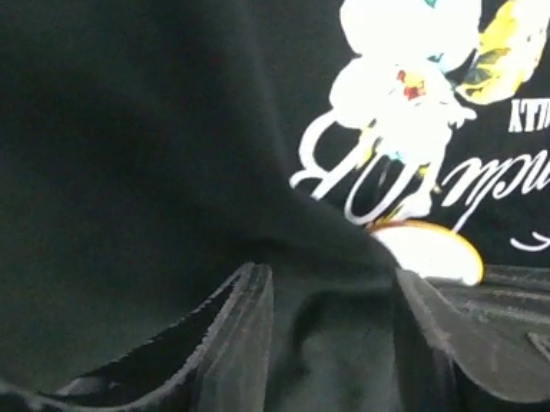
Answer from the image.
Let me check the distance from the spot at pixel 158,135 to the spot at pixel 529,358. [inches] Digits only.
3.5
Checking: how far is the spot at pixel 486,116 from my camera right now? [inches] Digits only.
7.0
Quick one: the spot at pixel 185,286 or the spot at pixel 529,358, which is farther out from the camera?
spot at pixel 185,286
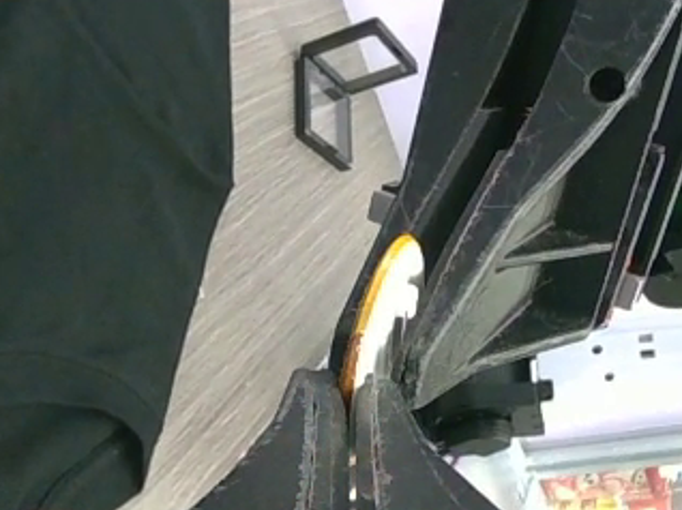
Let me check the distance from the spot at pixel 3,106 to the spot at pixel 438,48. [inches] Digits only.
10.3
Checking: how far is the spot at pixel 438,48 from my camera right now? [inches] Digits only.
7.6
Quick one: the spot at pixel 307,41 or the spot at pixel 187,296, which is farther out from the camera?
spot at pixel 307,41
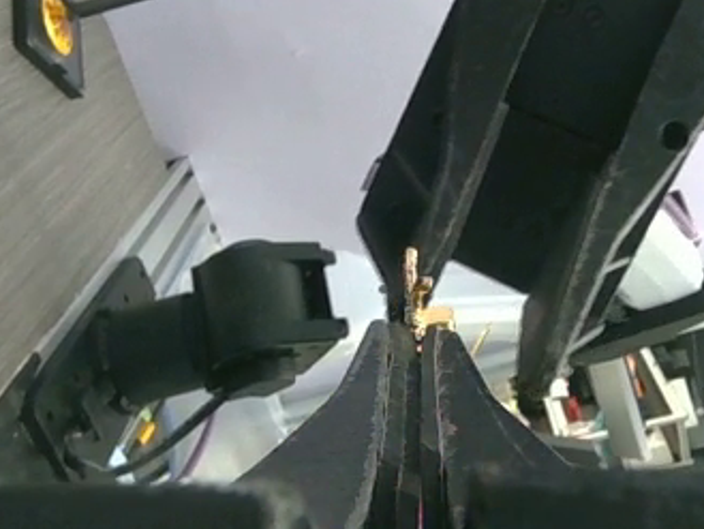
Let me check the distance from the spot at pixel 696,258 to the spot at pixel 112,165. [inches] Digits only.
17.0
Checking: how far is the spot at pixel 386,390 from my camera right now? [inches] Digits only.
4.3
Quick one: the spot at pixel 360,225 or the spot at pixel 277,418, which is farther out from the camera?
spot at pixel 277,418
